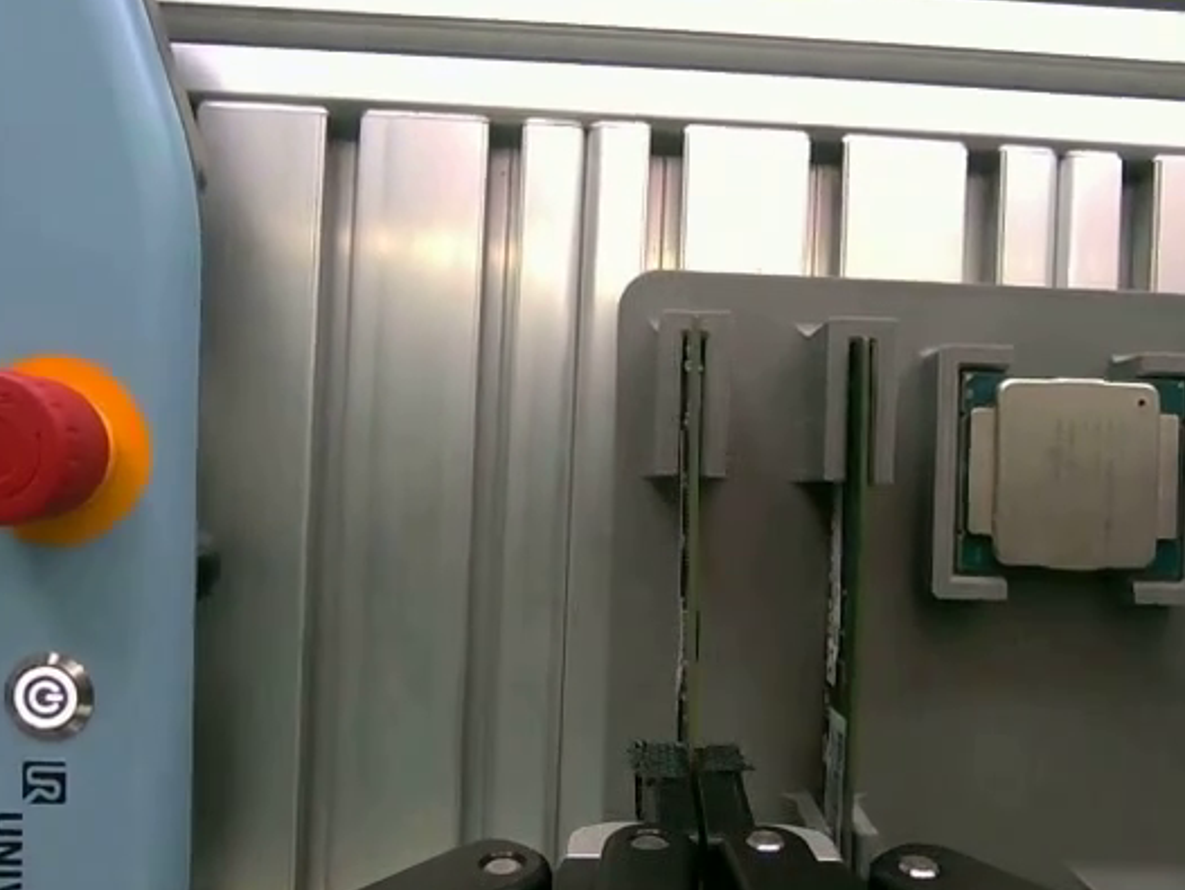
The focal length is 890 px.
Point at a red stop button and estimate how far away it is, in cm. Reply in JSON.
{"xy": [19, 440], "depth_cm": 15.7}
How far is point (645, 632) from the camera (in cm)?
21.3
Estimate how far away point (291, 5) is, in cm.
21.5
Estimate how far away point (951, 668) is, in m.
0.213
